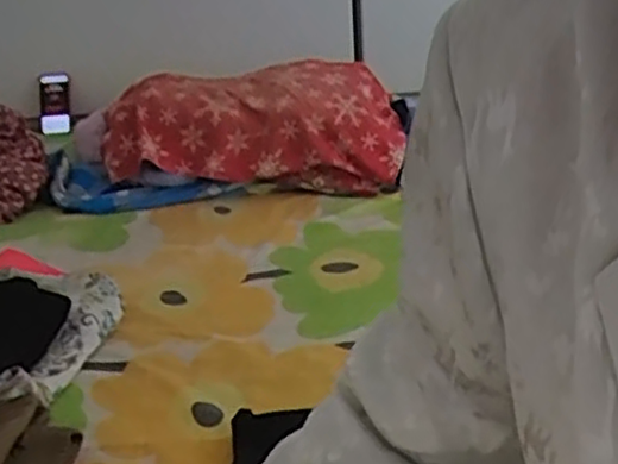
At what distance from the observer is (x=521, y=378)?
27.3 centimetres

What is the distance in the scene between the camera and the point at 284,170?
155.0cm

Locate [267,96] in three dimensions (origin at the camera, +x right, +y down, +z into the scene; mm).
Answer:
(-82, -269, 1592)

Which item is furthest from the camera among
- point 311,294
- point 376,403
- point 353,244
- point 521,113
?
point 353,244

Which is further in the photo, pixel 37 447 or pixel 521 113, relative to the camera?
pixel 37 447

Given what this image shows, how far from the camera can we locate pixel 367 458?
405 millimetres

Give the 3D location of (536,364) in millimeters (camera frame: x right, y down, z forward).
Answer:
(75, 44, 266)

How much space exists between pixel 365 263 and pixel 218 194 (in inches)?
17.11

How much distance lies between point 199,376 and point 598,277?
84.2 centimetres

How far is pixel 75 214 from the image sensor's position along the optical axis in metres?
1.557

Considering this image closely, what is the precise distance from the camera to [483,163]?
10.56 inches

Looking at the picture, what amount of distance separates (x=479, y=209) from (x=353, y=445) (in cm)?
18.1

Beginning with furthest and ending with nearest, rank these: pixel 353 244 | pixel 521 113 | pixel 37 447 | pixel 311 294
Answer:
1. pixel 353 244
2. pixel 311 294
3. pixel 37 447
4. pixel 521 113

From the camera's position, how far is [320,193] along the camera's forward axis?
1.602 metres

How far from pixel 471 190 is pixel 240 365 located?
2.606ft

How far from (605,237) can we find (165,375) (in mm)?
859

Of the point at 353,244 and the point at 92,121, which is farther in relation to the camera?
the point at 92,121

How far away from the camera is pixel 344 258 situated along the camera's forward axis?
1305 mm

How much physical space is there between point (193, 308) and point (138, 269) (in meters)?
0.139

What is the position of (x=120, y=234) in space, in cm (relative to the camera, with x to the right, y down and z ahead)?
(-34.4, 0.5, 145.7)

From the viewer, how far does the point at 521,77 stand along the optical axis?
253 millimetres

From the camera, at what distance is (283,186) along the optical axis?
63.13 inches
